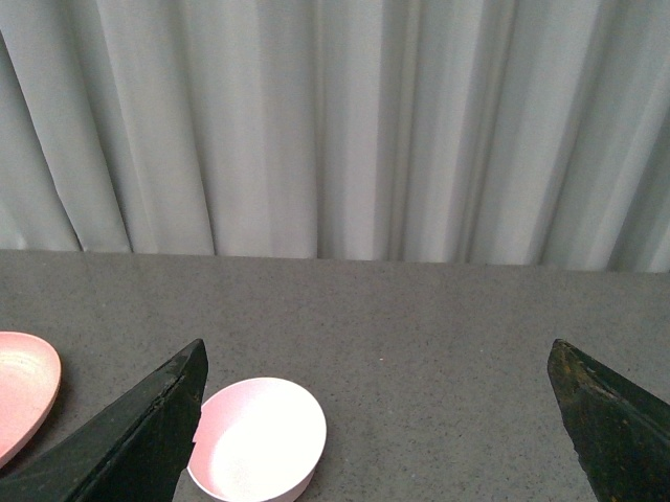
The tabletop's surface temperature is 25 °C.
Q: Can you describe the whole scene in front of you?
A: A dark grey, speckled tabletop stretches back to a pale grey curtain hanging in folds. A pale pink bowl sits near the front, and a peach-pink rounded dish is partly cut off at the left edge. Two dark, textured gripper fingers reach in from the lower left and lower right.
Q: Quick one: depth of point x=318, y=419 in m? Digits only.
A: 0.385
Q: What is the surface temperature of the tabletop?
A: 25 °C
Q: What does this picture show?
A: It shows your dark gripper fingers over a dark grey table with a pale pink bowl, part of a peach-pink dish and a grey curtain behind.
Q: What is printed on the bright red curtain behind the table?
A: The curtain is plain pale grey, not red.
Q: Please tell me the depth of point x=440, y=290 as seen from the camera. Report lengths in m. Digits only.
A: 0.628
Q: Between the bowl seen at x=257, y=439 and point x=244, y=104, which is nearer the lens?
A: bowl seen at x=257, y=439
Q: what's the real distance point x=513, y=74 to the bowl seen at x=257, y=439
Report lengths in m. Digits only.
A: 0.581
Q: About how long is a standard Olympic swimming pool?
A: A standard Olympic swimming pool is 50 metres long.
